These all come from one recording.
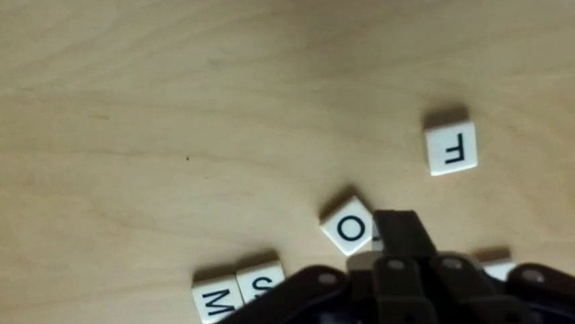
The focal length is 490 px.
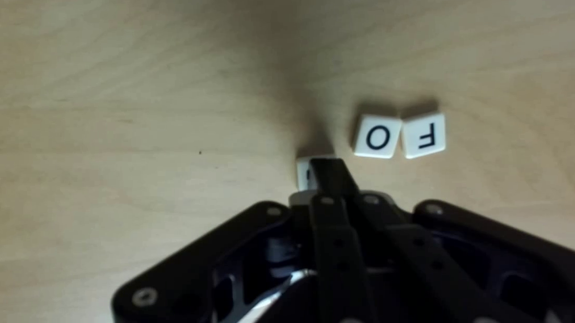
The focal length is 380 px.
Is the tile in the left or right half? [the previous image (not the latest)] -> right
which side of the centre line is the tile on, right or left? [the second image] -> right
